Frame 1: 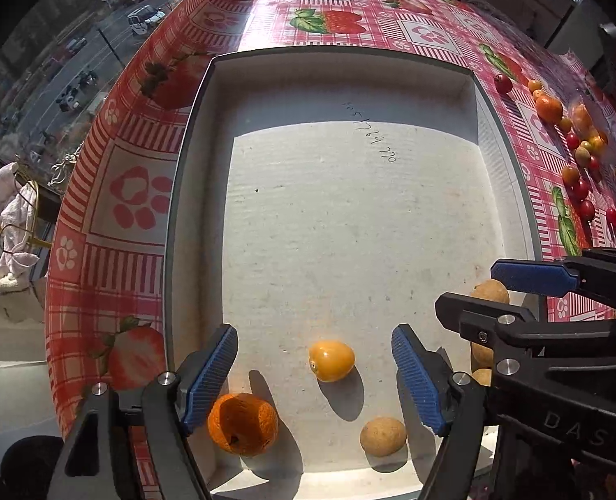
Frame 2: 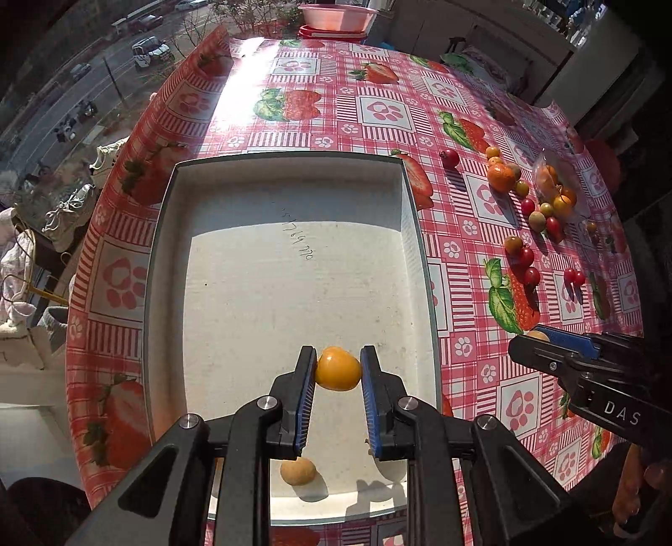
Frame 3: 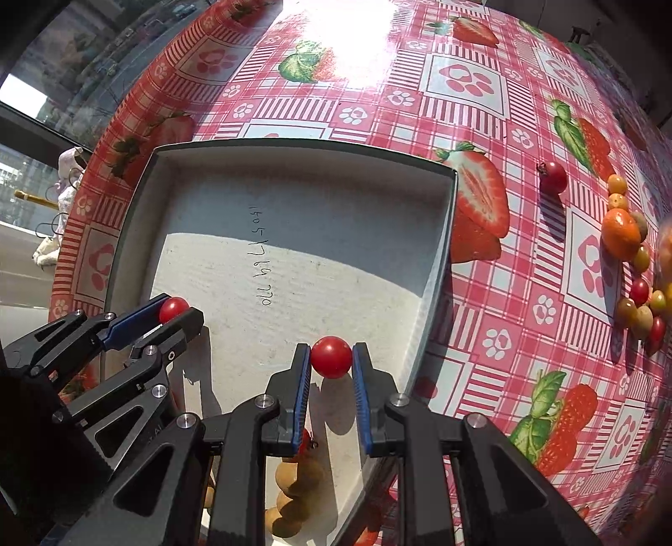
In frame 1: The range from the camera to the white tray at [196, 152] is 5.3 inches.
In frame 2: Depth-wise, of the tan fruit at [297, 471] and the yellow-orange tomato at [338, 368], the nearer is the yellow-orange tomato.
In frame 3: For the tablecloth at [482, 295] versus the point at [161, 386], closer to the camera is the point at [161, 386].
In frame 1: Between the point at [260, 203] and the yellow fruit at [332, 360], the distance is 3.8 inches.
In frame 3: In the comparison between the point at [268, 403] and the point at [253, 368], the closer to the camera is the point at [268, 403].
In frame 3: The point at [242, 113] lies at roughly 6.9 inches from the camera.
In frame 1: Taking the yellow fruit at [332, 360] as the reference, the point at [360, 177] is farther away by 1.4 inches.
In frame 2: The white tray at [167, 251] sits 7.1 inches from the camera.
